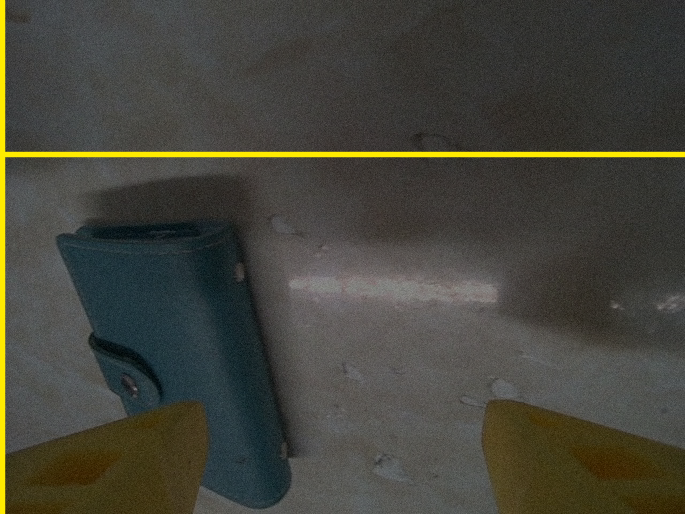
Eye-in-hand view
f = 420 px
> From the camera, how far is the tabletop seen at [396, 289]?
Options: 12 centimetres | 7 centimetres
12 centimetres
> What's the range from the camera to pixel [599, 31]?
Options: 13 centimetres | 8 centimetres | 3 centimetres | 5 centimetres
8 centimetres
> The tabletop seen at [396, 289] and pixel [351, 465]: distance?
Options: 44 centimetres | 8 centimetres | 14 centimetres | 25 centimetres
8 centimetres
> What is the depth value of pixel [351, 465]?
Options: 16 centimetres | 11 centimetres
16 centimetres
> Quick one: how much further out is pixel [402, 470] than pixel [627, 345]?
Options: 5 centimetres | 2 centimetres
5 centimetres
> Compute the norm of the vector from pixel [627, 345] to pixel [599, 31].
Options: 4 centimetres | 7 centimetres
7 centimetres
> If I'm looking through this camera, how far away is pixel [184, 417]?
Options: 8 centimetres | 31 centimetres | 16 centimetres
8 centimetres
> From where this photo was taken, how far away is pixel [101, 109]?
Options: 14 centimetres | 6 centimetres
14 centimetres
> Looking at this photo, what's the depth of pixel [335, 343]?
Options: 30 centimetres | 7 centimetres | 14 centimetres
14 centimetres
